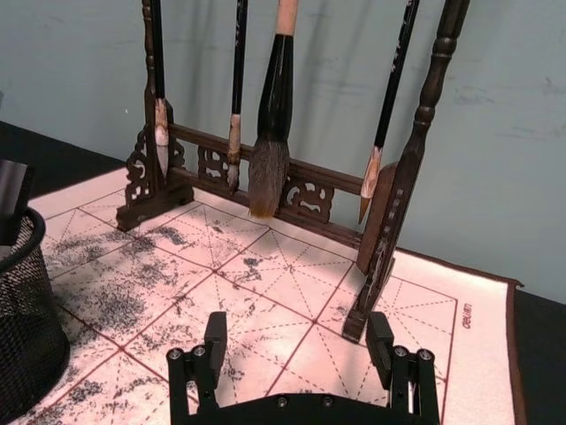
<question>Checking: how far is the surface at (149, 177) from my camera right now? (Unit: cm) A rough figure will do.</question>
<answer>Close to 37 cm.</answer>
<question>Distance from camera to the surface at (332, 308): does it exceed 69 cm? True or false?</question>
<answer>false</answer>
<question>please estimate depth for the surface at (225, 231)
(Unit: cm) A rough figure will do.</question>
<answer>It's roughly 38 cm from the lens.</answer>
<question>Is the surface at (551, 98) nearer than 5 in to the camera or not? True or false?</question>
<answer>false</answer>
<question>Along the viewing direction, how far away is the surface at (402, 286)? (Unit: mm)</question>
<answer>Estimated at 322 mm.</answer>
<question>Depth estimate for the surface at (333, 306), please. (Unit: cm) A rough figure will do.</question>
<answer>It's roughly 29 cm from the lens.</answer>
